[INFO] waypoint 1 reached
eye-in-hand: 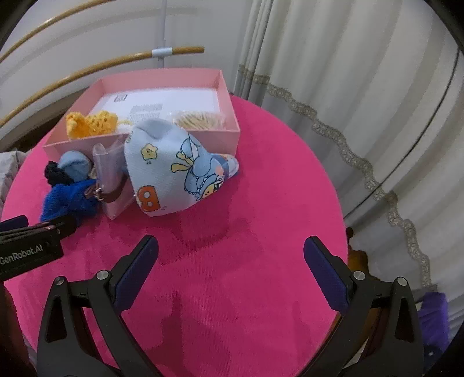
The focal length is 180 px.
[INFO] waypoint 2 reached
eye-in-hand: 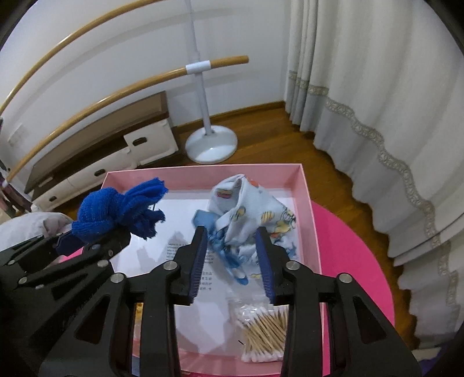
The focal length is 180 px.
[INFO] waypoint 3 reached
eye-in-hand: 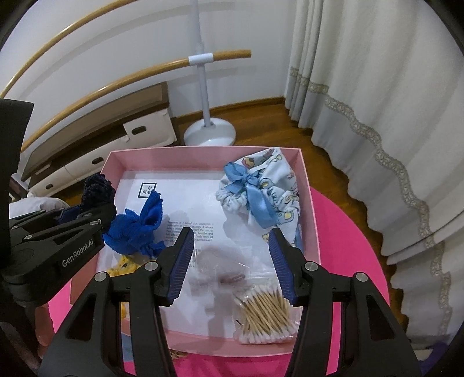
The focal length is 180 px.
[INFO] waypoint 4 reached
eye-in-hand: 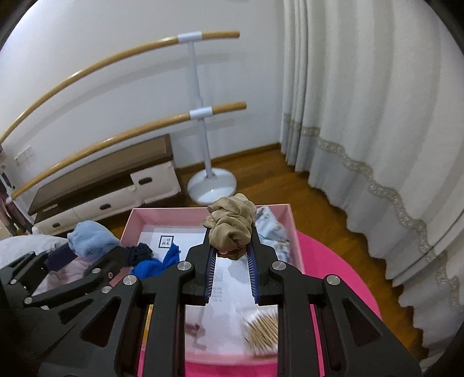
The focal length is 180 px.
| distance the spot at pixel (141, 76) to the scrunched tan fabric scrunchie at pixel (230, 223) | 1381 mm |
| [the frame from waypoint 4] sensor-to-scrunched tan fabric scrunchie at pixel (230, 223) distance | 99 mm |
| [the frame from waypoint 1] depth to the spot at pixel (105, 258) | 147 mm |
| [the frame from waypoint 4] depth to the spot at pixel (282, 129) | 1578 mm |
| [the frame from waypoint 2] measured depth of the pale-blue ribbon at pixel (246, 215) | 164 mm |
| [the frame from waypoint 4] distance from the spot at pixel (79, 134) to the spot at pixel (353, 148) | 2002 mm |
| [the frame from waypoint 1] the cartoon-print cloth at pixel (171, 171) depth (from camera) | 134 mm |
